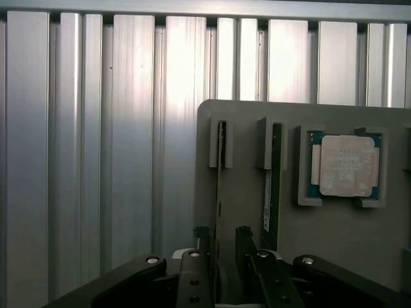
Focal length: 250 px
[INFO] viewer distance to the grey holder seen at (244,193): 18.8 centimeters.
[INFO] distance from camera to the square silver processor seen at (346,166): 17.7 centimeters.
